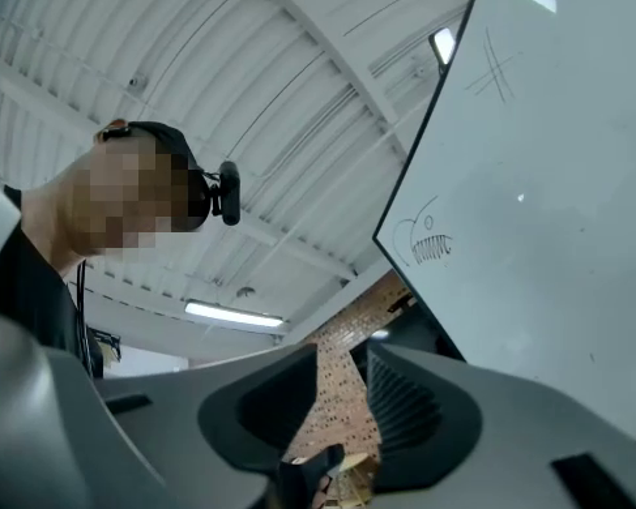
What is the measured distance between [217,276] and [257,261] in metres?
0.535

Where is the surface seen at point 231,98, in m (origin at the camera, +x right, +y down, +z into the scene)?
(-0.656, -1.102, 1.137)

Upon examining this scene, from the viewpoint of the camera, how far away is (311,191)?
1869 millimetres

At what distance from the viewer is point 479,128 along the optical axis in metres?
0.302

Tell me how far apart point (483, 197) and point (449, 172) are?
0.375ft

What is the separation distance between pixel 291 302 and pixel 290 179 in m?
2.033

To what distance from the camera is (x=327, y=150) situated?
1612 mm

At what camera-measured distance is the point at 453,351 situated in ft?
1.371

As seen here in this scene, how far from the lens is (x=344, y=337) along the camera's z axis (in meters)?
2.579

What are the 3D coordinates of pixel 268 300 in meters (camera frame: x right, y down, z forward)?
(-0.752, 0.698, 2.932)

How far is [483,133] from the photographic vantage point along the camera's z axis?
0.296 meters

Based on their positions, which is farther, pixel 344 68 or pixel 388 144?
pixel 388 144

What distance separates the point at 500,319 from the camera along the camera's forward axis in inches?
11.98

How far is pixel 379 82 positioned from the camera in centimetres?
125.3

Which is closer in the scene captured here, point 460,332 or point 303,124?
point 460,332

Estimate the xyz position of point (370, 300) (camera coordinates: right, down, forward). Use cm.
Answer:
(67.9, 62.1, 250.1)

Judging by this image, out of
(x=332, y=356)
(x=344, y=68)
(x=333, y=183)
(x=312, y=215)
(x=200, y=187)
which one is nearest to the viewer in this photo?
(x=200, y=187)

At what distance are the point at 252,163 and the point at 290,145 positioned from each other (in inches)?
13.87

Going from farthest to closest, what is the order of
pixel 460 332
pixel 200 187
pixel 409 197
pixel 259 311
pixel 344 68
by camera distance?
pixel 259 311 → pixel 344 68 → pixel 409 197 → pixel 460 332 → pixel 200 187

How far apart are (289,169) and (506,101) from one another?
1.619m

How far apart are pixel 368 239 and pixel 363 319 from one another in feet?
3.557

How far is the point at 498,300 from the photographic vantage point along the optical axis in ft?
1.022

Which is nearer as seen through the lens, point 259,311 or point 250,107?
point 250,107
